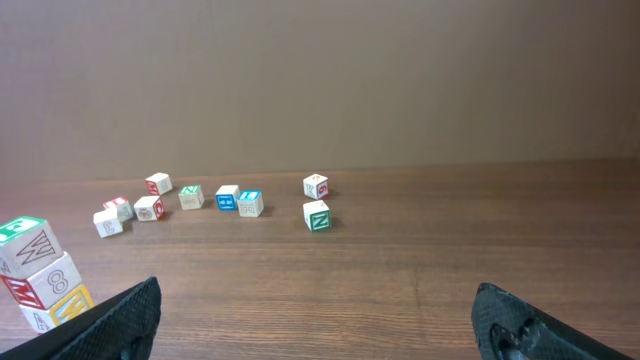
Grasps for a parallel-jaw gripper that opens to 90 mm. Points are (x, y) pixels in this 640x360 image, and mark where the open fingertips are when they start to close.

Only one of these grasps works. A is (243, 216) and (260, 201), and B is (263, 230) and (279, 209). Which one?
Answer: A

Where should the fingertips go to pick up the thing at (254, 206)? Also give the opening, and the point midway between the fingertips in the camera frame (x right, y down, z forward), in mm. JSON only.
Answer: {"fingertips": [[236, 208], [267, 209]], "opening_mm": 53, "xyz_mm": [-103, 47, 511]}

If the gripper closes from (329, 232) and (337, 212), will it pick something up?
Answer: No

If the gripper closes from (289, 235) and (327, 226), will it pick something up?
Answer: No

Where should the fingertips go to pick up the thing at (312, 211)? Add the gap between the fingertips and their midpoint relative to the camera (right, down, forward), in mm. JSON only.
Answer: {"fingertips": [[298, 224], [334, 216]], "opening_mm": 53, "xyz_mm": [0, 60, 465]}

